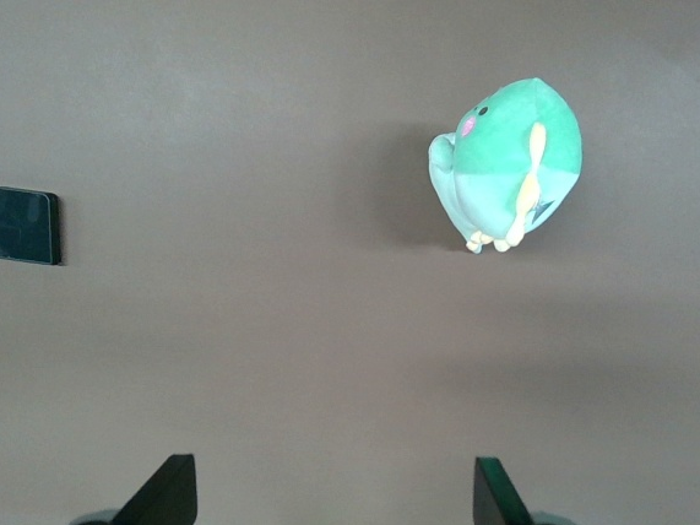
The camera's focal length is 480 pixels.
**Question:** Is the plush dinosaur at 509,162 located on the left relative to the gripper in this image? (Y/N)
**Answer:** N

